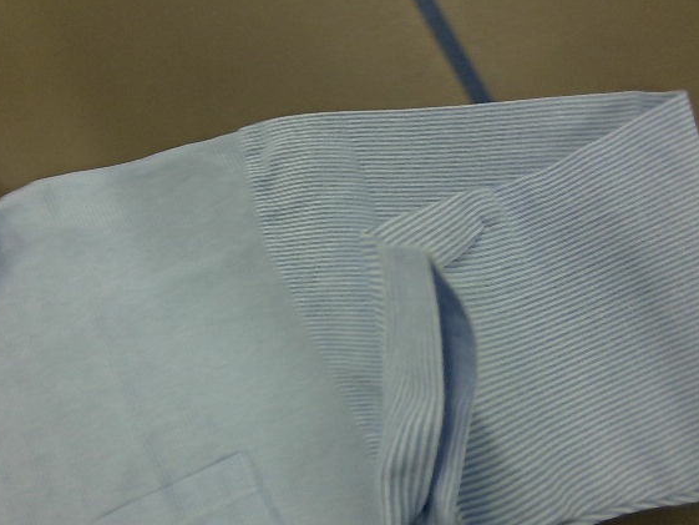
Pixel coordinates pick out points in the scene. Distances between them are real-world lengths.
spatial distance the spot at pixel column 560, row 147 to the spot at pixel column 135, row 163 ... 24 centimetres
depth margin the spot at pixel column 135, row 163 over the spot at pixel column 304, row 473 ... 5 centimetres
proximity winner the spot at pixel column 148, row 523 vs the spot at pixel column 572, row 225 ... the spot at pixel column 572, row 225
estimated depth of the spot at pixel column 560, row 147 ... 29 centimetres
camera range to the spot at pixel column 550, row 163 ... 29 centimetres
